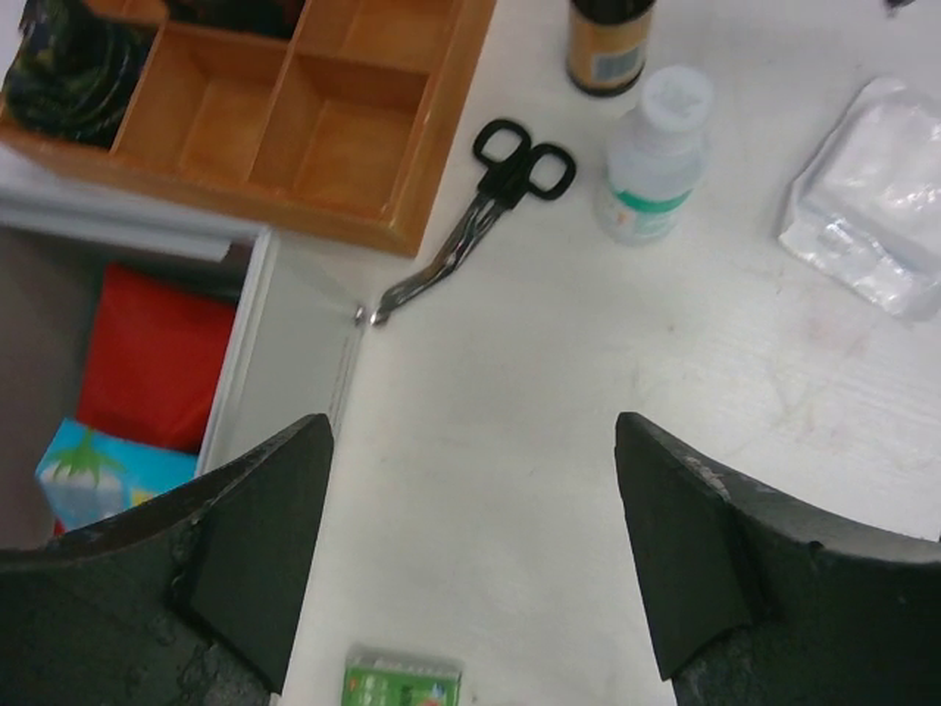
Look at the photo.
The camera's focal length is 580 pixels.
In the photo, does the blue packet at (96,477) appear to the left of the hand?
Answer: Yes
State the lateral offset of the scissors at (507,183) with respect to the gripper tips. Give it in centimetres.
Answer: Right: 2.0 centimetres
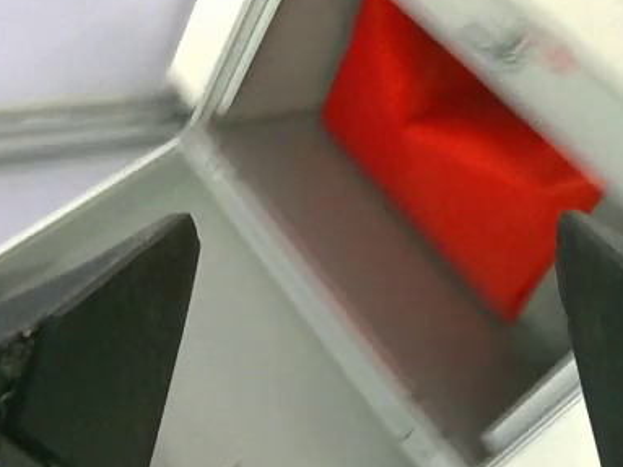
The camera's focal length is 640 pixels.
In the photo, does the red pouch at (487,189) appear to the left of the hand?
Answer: No
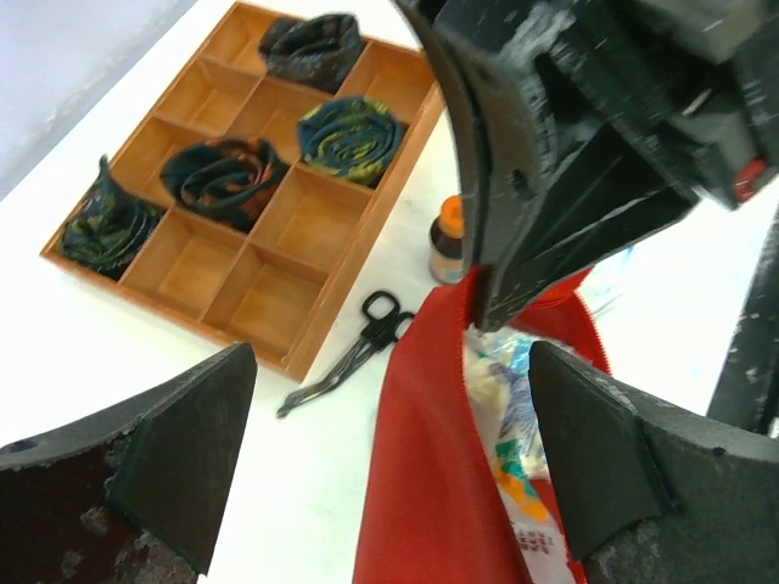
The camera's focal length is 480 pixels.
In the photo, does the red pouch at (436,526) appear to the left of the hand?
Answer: No
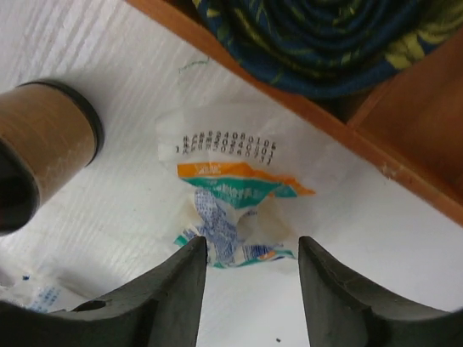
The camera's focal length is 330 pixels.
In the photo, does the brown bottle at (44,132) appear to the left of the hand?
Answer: Yes
